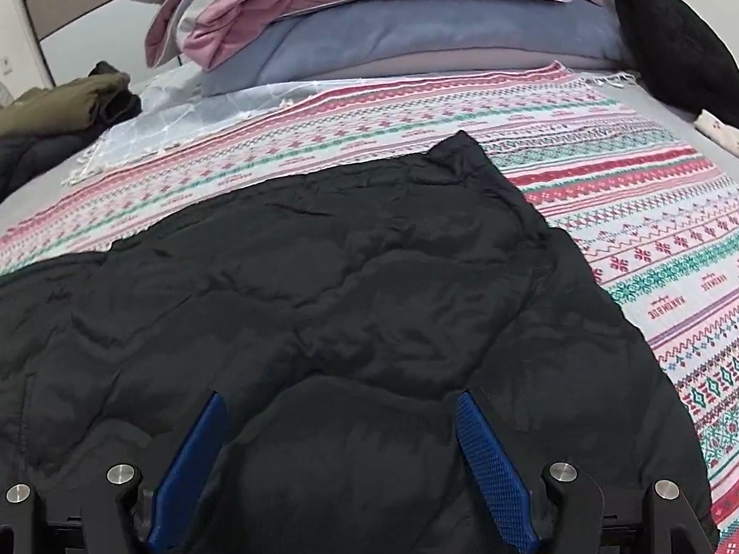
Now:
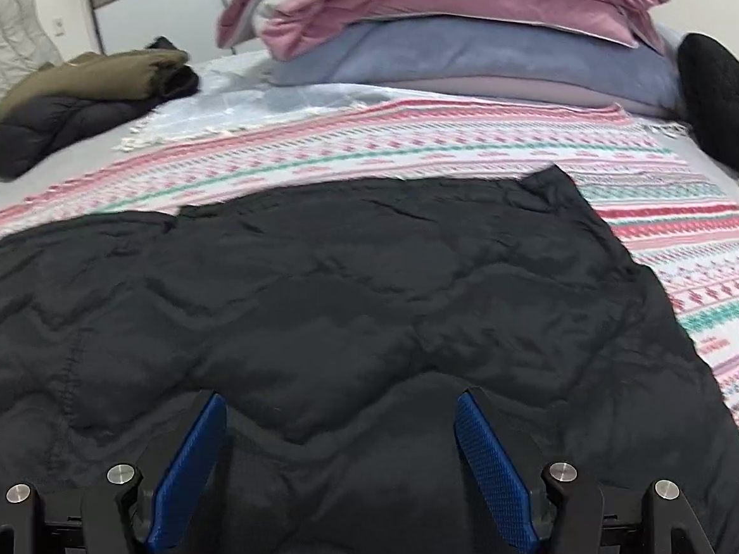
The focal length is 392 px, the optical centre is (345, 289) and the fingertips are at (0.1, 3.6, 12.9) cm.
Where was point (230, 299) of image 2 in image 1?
[137, 328]
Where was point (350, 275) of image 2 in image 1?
[241, 288]
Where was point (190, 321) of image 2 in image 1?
[106, 354]
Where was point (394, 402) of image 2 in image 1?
[278, 410]
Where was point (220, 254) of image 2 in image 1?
[131, 286]
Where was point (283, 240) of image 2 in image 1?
[185, 261]
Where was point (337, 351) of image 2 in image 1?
[221, 366]
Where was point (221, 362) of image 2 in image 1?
[128, 388]
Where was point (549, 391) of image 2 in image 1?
[443, 381]
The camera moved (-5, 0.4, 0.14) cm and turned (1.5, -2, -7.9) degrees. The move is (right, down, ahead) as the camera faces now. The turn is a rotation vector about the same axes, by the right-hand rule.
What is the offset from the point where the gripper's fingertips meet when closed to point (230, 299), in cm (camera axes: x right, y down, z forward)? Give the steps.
In image 1: (137, 328)
Lens distortion: too large to triangulate
Depth by eye ≈ 19.0 cm
Right of the camera ≈ -5.8 cm
Down from the camera ≈ 0.5 cm
From the fingertips = (right, down, depth) - fingertips = (-5.8, 0.5, 19.0) - (0.1, 3.6, 12.9) = (-5.9, -3.1, 6.1) cm
Between the fingers? no
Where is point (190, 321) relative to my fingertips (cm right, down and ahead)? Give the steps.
In image 1: (106, 354)
Lens distortion: too large to triangulate
Depth by eye ≈ 18.2 cm
Right of the camera ≈ -7.6 cm
Down from the camera ≈ 1.6 cm
From the fingertips = (right, down, depth) - fingertips = (-7.6, 1.6, 18.2) - (0.1, 3.6, 12.9) = (-7.7, -2.0, 5.3) cm
Between the fingers? no
